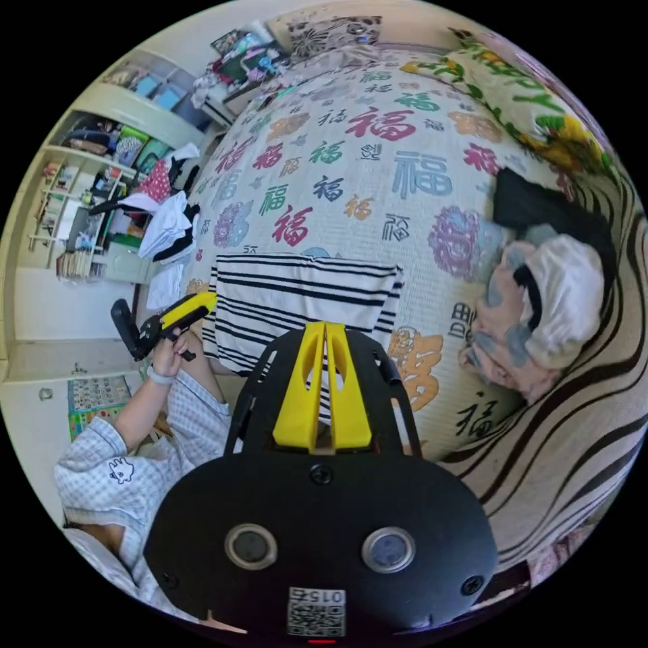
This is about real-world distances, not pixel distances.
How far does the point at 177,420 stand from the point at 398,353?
618mm

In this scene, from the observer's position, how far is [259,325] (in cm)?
45.3

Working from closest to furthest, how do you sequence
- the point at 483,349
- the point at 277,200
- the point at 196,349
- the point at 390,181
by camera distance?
the point at 483,349
the point at 390,181
the point at 277,200
the point at 196,349

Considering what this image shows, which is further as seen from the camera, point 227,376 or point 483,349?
point 227,376

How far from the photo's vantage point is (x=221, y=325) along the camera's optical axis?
0.51 m

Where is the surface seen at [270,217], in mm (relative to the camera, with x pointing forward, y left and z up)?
(453, 149, 305)

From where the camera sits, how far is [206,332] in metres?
0.55

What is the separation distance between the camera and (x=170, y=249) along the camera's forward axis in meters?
0.57

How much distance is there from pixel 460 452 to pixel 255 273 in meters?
0.63

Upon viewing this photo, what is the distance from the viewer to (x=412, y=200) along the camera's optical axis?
1.058 feet

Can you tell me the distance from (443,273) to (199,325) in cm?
70.6

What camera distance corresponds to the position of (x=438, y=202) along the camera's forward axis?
303mm

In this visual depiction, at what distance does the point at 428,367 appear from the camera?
324mm

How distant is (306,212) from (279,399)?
18.06 inches

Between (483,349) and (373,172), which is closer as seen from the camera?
(483,349)

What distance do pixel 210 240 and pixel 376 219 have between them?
55.0 cm

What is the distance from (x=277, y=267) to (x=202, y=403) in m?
0.46

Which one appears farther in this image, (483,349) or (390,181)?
(390,181)

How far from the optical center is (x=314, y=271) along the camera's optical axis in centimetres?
40.2

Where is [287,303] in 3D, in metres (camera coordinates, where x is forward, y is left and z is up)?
(0.428, 0.087, 0.060)

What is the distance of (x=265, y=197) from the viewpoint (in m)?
0.46

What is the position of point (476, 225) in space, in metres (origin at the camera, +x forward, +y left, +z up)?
(0.279, -0.311, 0.213)

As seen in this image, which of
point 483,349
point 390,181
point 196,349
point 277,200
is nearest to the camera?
point 483,349
